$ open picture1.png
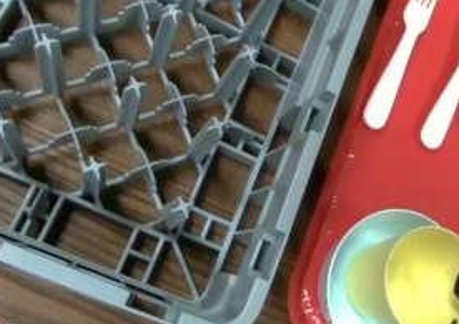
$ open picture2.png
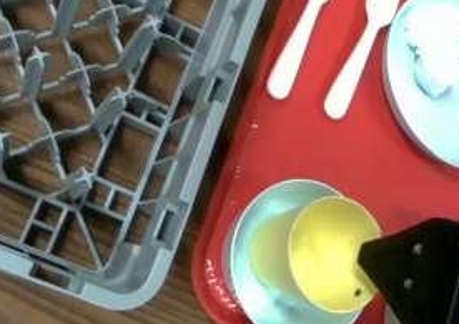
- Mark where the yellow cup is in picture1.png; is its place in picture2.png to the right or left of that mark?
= left
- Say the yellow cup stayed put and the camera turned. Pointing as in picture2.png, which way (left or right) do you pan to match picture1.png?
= left
